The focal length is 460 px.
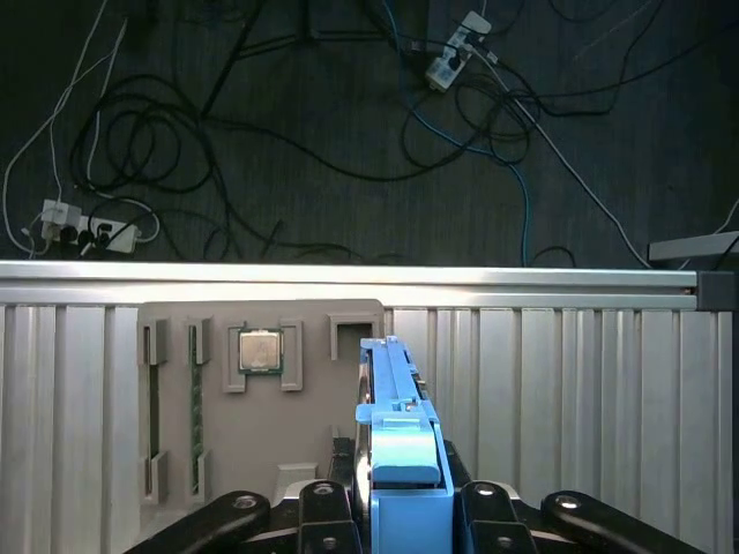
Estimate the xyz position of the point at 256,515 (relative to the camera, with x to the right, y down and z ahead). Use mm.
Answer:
(-24, 50, 97)

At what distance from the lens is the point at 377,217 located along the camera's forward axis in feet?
4.09

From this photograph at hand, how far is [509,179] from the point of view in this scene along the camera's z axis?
128.3 centimetres

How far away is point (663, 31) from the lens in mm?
1311

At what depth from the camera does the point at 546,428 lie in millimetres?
419

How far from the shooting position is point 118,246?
1160 millimetres

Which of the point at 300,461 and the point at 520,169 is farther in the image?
the point at 520,169

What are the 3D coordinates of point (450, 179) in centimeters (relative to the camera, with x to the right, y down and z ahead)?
(22.6, -28.6, 126.9)

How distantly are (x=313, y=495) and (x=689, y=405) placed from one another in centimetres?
46.1

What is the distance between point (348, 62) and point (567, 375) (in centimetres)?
109.6

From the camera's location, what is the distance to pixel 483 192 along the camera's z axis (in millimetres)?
1276

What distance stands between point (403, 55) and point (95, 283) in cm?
112.4

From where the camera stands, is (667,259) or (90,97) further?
(667,259)

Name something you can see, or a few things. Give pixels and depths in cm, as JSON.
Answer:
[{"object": "floor", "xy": [318, 98], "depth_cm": 123.5}, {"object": "disk", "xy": [393, 398], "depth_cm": 14.1}, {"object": "ribbed metal table", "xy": [577, 394], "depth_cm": 42.2}, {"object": "processor chip", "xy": [260, 350], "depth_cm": 37.7}, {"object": "grey holder tray", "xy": [313, 404], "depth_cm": 39.0}]

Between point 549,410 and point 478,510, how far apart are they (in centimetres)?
35.4

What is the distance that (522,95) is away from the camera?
1.28 m

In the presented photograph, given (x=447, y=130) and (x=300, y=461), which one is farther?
(x=447, y=130)

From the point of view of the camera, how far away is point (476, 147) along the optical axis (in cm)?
127.6
